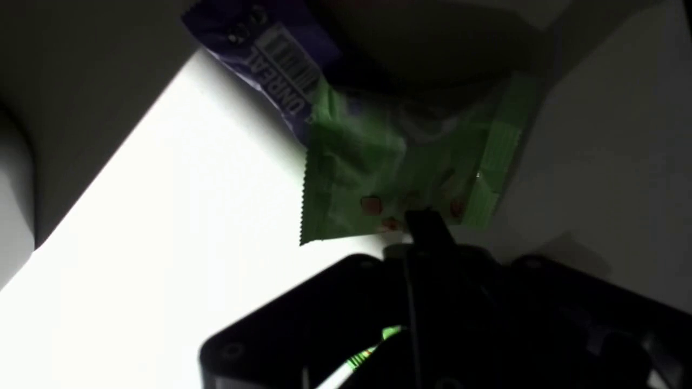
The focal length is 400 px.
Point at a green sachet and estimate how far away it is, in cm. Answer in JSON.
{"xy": [402, 155], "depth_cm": 16.4}
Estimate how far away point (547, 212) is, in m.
0.223
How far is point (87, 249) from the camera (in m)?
0.223
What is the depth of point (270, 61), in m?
0.153
